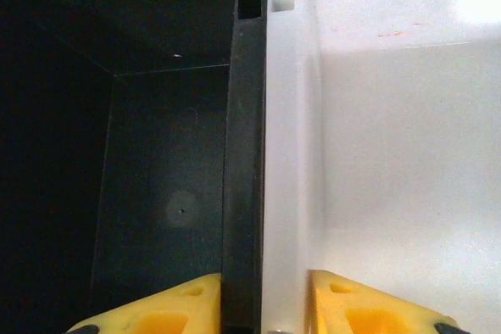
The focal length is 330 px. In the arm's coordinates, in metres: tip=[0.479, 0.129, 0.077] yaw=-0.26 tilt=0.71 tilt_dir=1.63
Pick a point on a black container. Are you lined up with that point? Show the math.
Black container: pixel (129, 117)
Going straight down, the gripper lands at: (266, 289)
Gap right in the picture: about -0.095 m
Gap up in the picture: about 0.081 m
Picture right, in the arm's axes = (cos(yaw), sin(yaw)) = (cos(-0.26), sin(-0.26)) = (0.966, -0.257)
Picture up, in the arm's axes = (-sin(yaw), cos(yaw)) = (0.257, 0.966)
Move = gap right * picture right + gap up * picture up = -0.095 * (0.966, -0.257) + 0.081 * (0.257, 0.966) = (-0.071, 0.103) m
Target = tip + move = (0.479, 0.129) + (-0.071, 0.103) = (0.408, 0.232) m
Length of the move = sqrt((-0.071)^2 + 0.103^2) = 0.125 m
Lined up (within 0.02 m)? 0.125 >= 0.02, so no
